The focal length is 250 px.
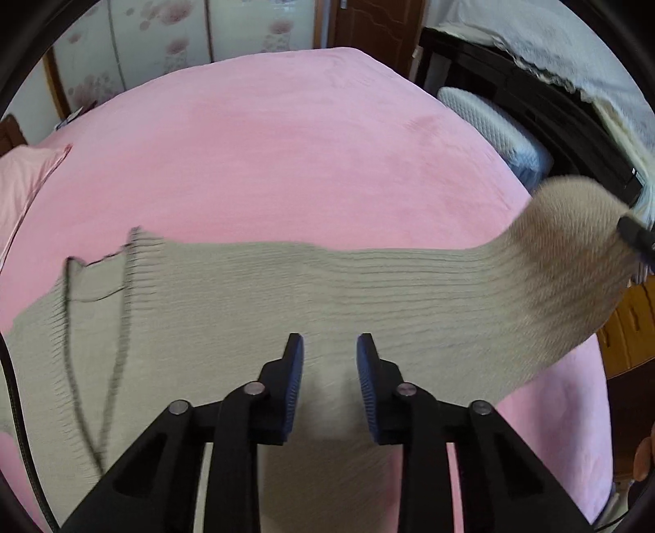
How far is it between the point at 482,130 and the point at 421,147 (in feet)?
2.77

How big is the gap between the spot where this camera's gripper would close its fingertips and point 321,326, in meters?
0.05

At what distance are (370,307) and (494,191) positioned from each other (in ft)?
0.97

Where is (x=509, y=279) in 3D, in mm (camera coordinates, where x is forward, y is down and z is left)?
(216, 1, -193)

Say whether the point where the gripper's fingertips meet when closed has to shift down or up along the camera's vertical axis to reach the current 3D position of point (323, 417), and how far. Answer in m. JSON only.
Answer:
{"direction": "down", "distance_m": 0.059}

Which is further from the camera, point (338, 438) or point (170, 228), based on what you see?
point (170, 228)

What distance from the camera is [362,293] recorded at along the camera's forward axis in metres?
0.20

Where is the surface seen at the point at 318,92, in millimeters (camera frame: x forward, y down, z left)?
(441, -408, 19)

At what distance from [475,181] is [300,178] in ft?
0.86

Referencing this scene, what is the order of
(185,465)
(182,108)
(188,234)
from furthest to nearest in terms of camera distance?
1. (182,108)
2. (188,234)
3. (185,465)

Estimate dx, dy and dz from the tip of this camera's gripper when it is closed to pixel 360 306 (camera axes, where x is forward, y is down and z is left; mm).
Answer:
(60, -13, -26)

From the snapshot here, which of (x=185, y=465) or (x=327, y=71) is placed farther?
(x=327, y=71)

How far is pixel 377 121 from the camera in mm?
376

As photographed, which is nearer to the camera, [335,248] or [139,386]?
[139,386]

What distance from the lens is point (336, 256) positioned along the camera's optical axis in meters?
0.22

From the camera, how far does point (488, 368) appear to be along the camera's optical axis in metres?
0.17

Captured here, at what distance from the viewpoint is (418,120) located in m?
0.40

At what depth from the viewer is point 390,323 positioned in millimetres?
185

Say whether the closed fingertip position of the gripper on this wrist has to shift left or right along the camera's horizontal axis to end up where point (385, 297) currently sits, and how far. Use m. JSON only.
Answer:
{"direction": "right", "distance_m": 0.046}

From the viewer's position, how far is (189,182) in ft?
0.88

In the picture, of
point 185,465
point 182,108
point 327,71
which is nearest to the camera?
point 185,465

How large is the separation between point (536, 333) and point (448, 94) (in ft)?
4.21

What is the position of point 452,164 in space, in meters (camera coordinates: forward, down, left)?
(0.327, -0.176, -0.194)

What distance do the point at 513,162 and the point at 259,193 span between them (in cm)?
100.4

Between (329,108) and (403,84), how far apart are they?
338 millimetres

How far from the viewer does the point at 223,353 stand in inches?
6.59

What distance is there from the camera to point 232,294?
19.2cm
